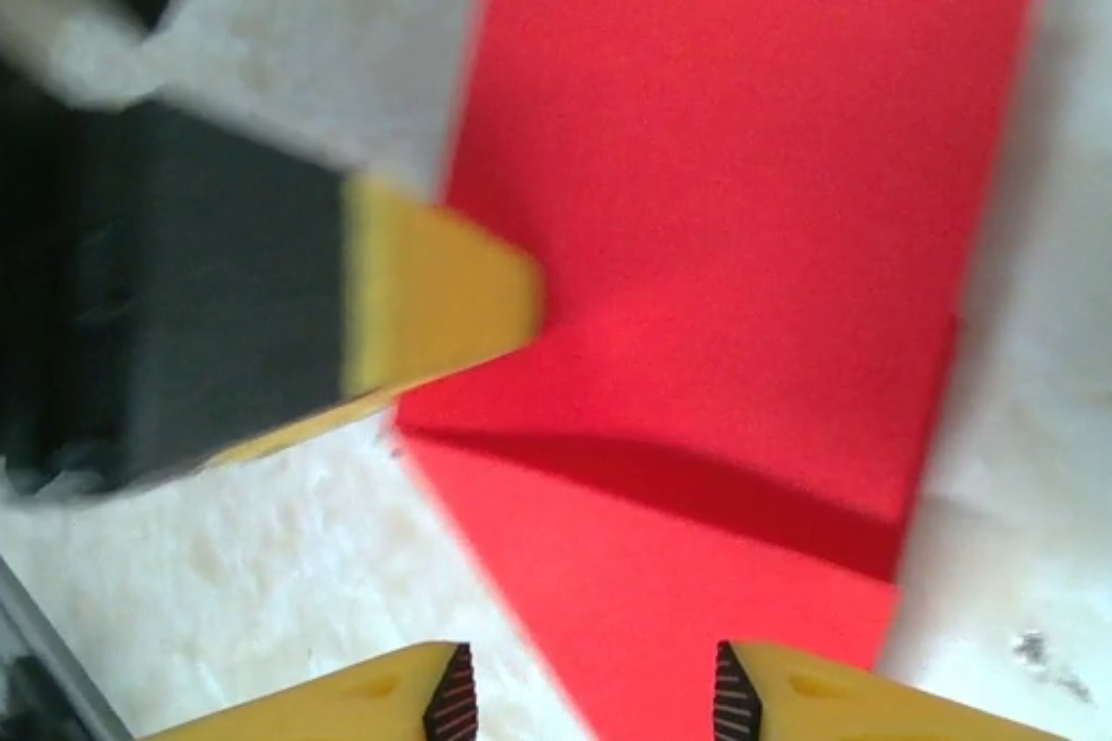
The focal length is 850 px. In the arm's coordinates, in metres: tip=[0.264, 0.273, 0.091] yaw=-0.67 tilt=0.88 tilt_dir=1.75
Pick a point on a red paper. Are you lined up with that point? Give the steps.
Red paper: pixel (731, 136)
Going straight down, the gripper lands at: (863, 594)
Error right in the image ~ -0.016 m
Error up in the image ~ 0.079 m
Image right, in the arm's axes = (cos(yaw), sin(yaw)) = (cos(-0.67), sin(-0.67)) = (0.784, -0.621)
Image up, in the arm's axes = (-sin(yaw), cos(yaw)) = (0.621, 0.784)
Move = error right * image right + error up * image up = -0.016 * (0.784, -0.621) + 0.079 * (0.621, 0.784) = (0.037, 0.072) m
New position = tip + move = (0.264, 0.273) + (0.037, 0.072) = (0.301, 0.345) m
Length of the move = sqrt(0.037**2 + 0.072**2) = 0.081 m
Lined up (within 0.02 m)? 0.081 >= 0.02, so no
